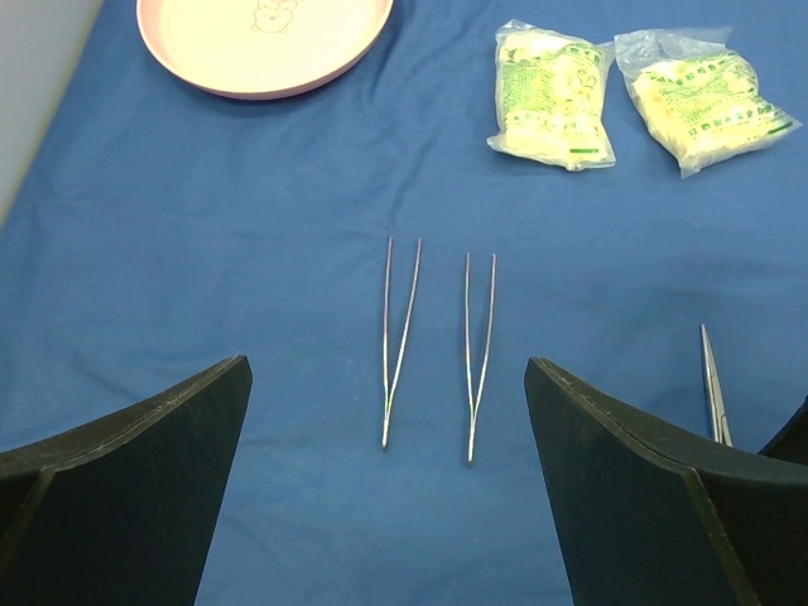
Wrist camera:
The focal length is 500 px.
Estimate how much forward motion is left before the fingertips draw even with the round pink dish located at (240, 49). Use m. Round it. Roughly 0.33 m.
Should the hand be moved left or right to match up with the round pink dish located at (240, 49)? Left, no doubt.
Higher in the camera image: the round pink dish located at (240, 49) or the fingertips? The round pink dish located at (240, 49) is higher in the camera image.
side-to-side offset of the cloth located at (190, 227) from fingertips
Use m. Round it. 0.15 m left, approximately.
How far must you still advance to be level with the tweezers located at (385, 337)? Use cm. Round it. 10 cm more.
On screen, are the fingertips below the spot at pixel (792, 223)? Yes.
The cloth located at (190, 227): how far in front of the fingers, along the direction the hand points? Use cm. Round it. 18 cm in the pointing direction.
